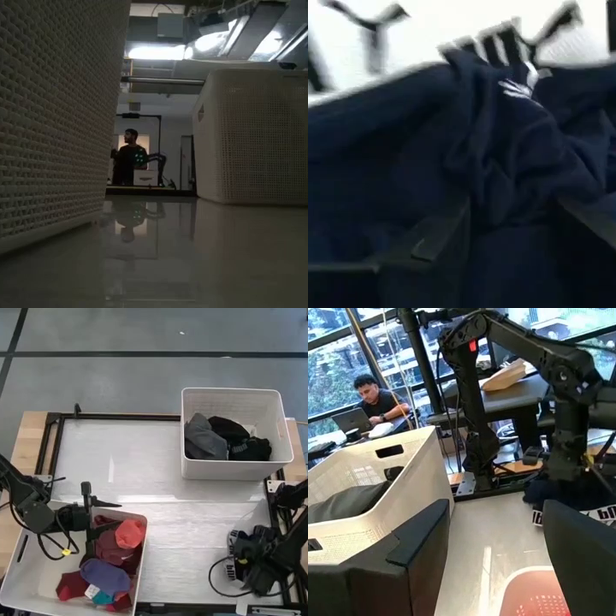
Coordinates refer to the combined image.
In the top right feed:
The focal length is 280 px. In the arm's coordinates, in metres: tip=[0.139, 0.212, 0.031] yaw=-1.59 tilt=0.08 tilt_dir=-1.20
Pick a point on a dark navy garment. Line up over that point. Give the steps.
Dark navy garment: at (496, 174)
Where the gripper would land: (512, 204)
Gap right in the image: about -0.007 m
Gap up in the image: about 0.016 m
Image right, in the arm's axes = (cos(yaw), sin(yaw)) = (cos(-1.59), sin(-1.59)) = (-0.019, -1.000)
Image up, in the arm's axes = (-sin(yaw), cos(yaw)) = (1.000, -0.019)
Move = gap right * image right + gap up * image up = -0.007 * (-0.019, -1.000) + 0.016 * (1.000, -0.019) = (0.016, 0.007) m
Target = tip + move = (0.139, 0.212) + (0.016, 0.007) = (0.155, 0.219) m
Length of the move = sqrt(0.016^2 + 0.007^2) = 0.017 m
Lined up before moving (within 0.02 m)? 0.017 < 0.02, so yes
